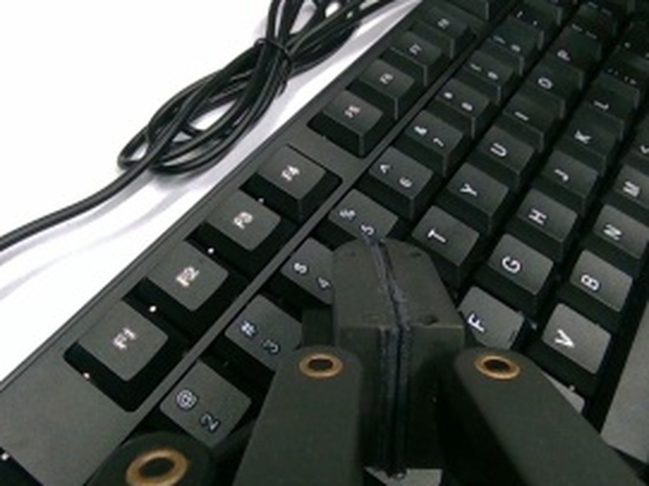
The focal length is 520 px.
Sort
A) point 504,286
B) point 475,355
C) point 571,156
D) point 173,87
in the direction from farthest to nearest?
point 173,87 > point 571,156 > point 504,286 > point 475,355

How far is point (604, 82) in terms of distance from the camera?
0.173 metres

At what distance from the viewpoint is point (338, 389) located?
0.064 meters

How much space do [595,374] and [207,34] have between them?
0.559 ft

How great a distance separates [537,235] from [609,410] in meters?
0.045

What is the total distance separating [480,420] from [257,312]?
63mm

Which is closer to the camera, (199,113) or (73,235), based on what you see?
(73,235)

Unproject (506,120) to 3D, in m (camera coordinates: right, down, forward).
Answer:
(0.055, -0.037, 0.157)

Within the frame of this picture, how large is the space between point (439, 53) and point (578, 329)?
9.6 cm

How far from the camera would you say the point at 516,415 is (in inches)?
2.33

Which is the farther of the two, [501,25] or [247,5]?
[247,5]

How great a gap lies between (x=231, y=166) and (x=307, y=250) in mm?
52

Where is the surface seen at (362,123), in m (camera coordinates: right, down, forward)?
(0.011, -0.034, 0.147)

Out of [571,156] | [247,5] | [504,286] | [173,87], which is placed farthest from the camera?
[247,5]

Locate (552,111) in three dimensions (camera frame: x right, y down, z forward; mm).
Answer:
(71, -41, 161)

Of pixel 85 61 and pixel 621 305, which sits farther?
pixel 85 61

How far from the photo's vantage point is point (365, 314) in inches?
3.15

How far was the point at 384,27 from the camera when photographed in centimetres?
20.6

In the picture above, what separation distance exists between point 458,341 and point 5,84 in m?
0.169

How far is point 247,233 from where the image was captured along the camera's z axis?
0.404 ft

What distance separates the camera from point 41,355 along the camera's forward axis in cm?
10.5

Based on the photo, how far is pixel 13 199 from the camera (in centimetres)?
14.7

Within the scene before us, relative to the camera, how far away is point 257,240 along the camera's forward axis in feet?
0.401
